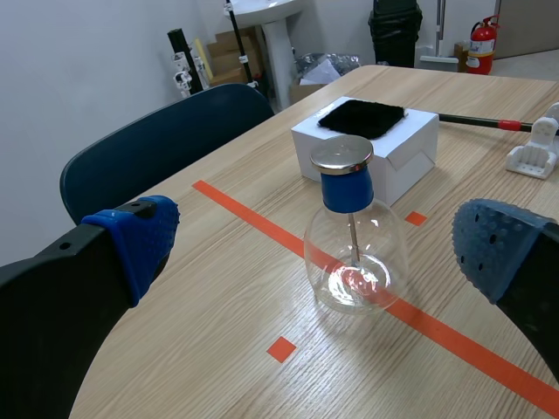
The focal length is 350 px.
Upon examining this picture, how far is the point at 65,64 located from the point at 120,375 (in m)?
1.322

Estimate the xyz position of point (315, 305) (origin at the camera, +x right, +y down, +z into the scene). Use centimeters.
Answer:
(3.3, 8.8, 33.9)

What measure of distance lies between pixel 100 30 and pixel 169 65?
47.8 cm

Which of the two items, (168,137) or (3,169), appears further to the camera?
(3,169)

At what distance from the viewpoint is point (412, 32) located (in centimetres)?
212.6

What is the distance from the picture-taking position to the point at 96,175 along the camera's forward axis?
0.578 metres

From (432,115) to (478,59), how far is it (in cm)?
218.0

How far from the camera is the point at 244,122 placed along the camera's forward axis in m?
0.717

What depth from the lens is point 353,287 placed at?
28.6cm

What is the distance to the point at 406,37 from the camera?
2.144 meters

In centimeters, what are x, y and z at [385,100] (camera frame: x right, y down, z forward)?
(19.9, -22.2, 66.1)

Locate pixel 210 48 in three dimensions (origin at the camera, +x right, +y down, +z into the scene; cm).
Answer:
(-49.3, -115.6, 235.5)

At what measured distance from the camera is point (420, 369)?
27.2 cm

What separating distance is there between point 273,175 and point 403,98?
319 millimetres

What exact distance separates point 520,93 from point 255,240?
51.9 cm

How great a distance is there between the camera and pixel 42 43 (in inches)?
46.27

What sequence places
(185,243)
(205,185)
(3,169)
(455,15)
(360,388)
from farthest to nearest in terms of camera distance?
(455,15)
(3,169)
(205,185)
(185,243)
(360,388)

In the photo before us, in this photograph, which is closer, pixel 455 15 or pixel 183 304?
pixel 183 304

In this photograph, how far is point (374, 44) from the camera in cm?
221.7

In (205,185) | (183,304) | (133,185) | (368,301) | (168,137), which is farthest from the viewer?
(168,137)

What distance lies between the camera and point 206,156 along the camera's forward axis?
62.8 centimetres

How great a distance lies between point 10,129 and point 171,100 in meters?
0.867

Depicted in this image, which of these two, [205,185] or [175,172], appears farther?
[175,172]
